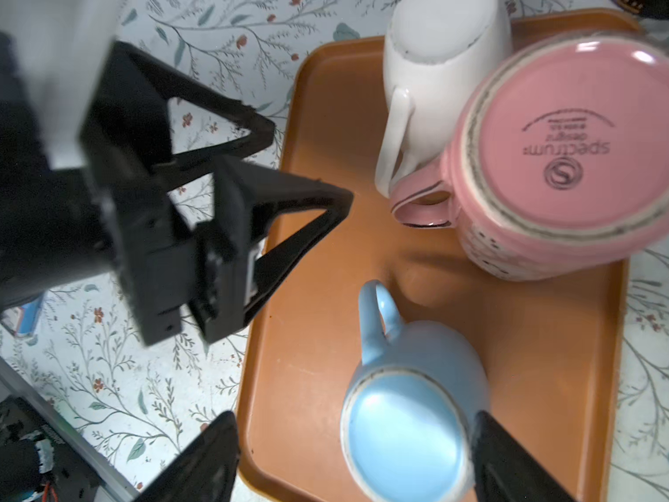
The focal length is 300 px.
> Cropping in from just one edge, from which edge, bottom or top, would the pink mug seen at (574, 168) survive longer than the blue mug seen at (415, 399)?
bottom
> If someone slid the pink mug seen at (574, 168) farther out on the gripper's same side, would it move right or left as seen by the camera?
right
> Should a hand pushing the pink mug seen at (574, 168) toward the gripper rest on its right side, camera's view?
yes
